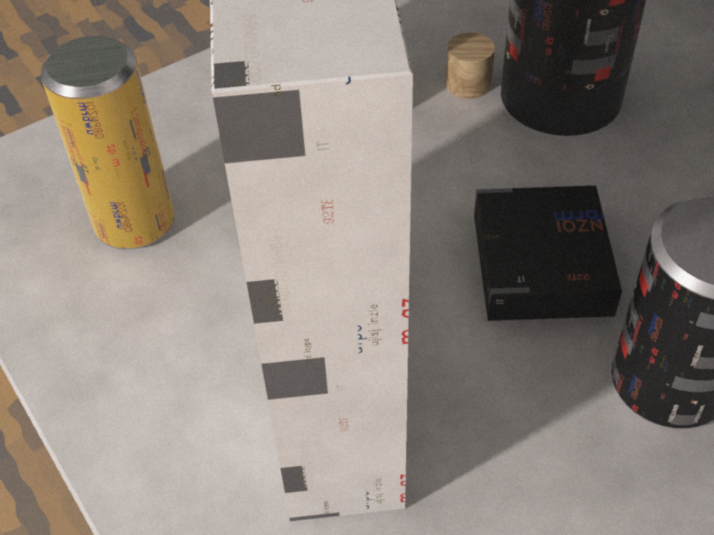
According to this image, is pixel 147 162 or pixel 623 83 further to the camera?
pixel 623 83

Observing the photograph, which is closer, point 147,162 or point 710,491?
point 710,491

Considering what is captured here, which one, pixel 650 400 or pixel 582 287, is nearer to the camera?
pixel 650 400

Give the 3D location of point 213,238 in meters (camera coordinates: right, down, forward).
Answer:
(-0.093, -0.019, 0.645)

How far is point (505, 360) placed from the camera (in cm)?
57.7

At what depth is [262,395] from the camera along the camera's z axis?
56.7 cm

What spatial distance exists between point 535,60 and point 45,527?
0.978 m

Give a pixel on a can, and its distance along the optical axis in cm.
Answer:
(109,140), 56.5 cm

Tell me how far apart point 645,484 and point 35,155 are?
1.510 ft

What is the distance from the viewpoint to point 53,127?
28.28 inches

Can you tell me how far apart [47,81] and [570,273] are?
316 millimetres

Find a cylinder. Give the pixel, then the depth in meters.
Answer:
(469, 65), 0.702 meters

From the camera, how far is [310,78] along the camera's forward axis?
297 mm

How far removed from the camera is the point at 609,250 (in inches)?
23.39

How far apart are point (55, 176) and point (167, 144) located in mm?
80

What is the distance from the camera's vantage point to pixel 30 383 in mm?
576

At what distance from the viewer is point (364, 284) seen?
0.373m

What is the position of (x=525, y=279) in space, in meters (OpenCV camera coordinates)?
(0.099, 0.007, 0.582)

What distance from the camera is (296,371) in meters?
0.411
